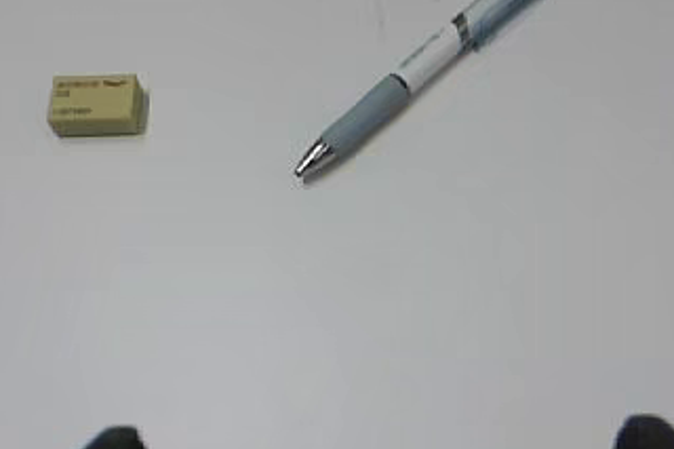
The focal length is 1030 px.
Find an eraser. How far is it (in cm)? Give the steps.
Pixel: (91, 104)
Endpoints: (49, 107), (145, 104)
Apparent size = √((145 - 49)² + (107 - 104)²) = 96 px
Real size ≈ 3.5 cm
Distance = focal length · real size / apparent size = 1030 · 3.5 / 96 = 37.6 cm
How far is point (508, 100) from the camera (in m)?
0.389
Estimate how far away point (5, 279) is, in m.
0.368
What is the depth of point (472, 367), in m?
0.342
